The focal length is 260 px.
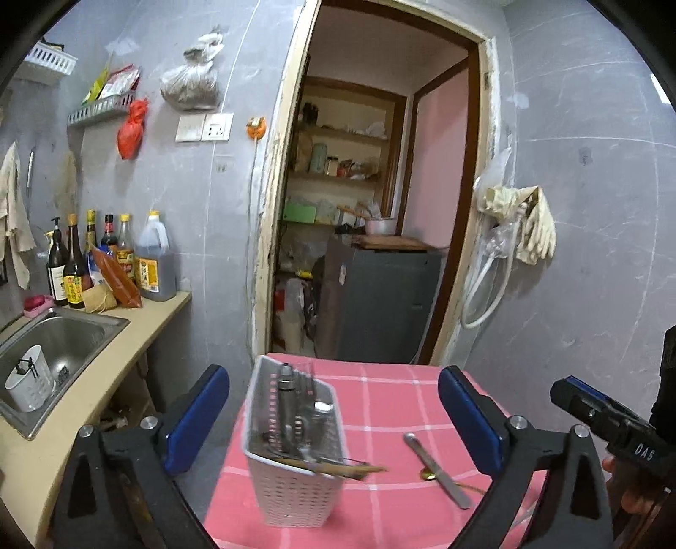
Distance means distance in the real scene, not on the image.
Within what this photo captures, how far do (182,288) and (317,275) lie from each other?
1163 millimetres

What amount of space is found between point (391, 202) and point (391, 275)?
0.946 m

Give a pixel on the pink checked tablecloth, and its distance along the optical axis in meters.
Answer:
(393, 406), 0.409 meters

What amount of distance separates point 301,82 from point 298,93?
0.044 meters

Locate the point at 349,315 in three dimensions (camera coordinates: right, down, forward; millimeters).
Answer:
(74, 102, 1266)

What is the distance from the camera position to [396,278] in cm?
124.0

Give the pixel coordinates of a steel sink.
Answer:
(64, 338)

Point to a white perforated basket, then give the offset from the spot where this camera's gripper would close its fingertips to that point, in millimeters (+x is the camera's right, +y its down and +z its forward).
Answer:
[292,497], offset (-33, 130, 32)

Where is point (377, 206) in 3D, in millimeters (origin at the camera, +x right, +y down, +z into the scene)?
(329, -669, 1892)

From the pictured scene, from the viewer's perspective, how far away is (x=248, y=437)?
0.485 ft

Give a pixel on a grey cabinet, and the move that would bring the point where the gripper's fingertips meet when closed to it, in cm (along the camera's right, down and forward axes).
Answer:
[380,304], offset (23.2, 1.6, 114.3)

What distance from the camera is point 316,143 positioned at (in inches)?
71.07

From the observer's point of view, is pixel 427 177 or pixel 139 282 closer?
pixel 139 282

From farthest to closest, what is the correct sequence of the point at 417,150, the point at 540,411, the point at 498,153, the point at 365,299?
the point at 417,150 → the point at 365,299 → the point at 498,153 → the point at 540,411

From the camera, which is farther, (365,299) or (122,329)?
(365,299)

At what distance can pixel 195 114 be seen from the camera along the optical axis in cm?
54.0

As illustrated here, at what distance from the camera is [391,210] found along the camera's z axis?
6.335 ft

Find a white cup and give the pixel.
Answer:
(30, 380)

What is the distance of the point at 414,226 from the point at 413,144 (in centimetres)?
66.5

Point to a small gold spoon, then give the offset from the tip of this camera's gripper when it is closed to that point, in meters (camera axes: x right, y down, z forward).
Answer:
(428, 475), offset (0.131, 0.216, 0.148)

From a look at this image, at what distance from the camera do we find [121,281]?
0.512 m

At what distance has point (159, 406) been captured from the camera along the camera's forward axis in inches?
33.72

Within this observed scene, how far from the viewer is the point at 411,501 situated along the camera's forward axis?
9.54 inches
